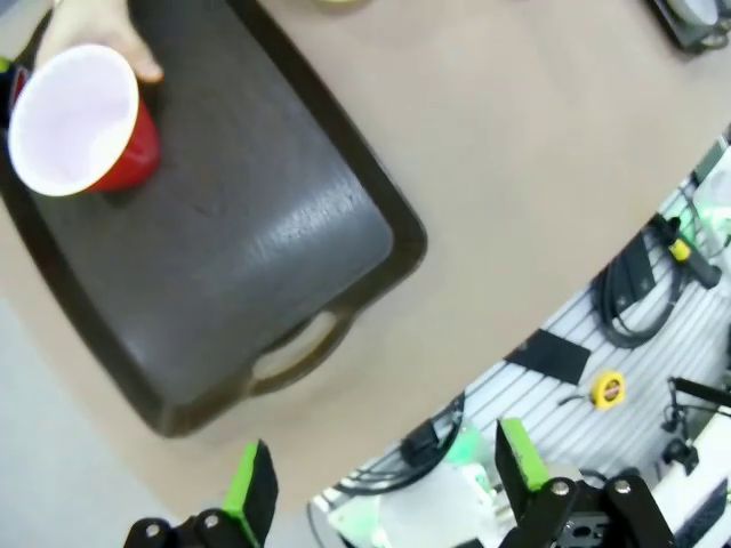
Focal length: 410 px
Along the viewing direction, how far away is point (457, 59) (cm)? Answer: 32.1 centimeters
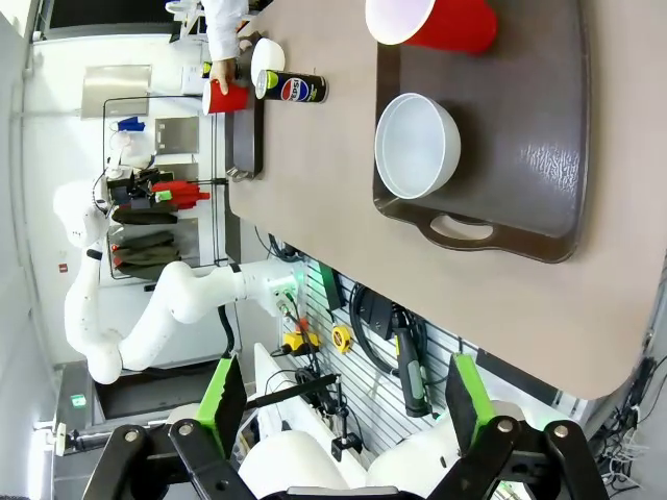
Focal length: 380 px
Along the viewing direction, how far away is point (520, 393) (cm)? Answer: 49.0 centimeters
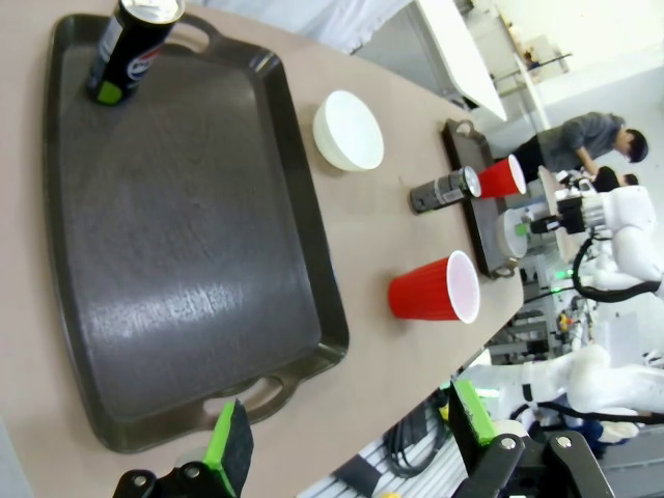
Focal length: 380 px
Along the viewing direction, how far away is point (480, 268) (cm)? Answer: 76.5 centimeters
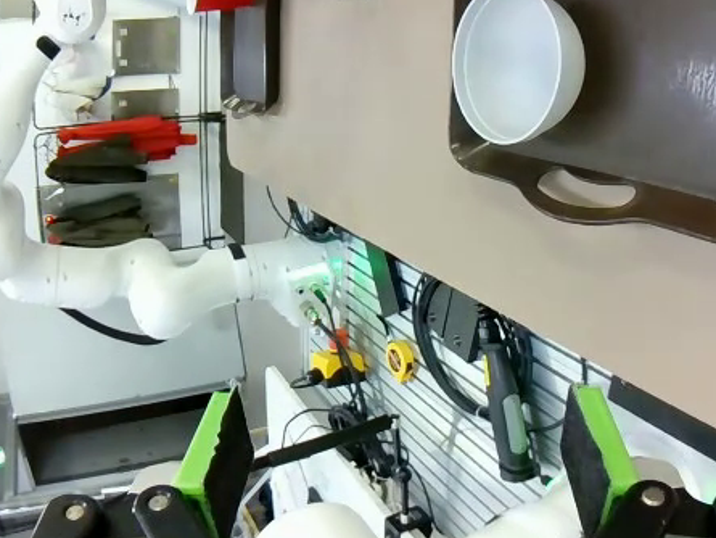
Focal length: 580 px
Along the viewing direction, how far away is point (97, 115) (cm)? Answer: 355.6 centimeters
